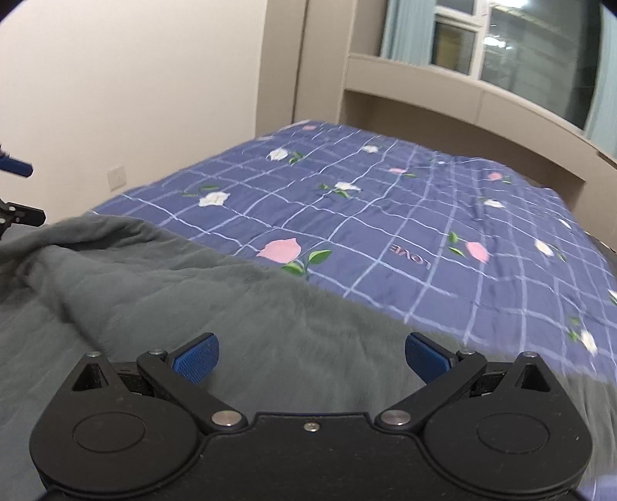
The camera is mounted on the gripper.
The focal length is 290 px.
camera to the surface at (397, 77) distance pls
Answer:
114.7 centimeters
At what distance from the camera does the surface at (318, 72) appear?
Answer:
128.8 centimeters
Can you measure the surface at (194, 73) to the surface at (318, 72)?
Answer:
64.3 centimeters
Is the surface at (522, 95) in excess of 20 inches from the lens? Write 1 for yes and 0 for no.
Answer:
1
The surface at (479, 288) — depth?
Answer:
32.6 centimeters
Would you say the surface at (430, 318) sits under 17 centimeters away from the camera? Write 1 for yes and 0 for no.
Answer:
0
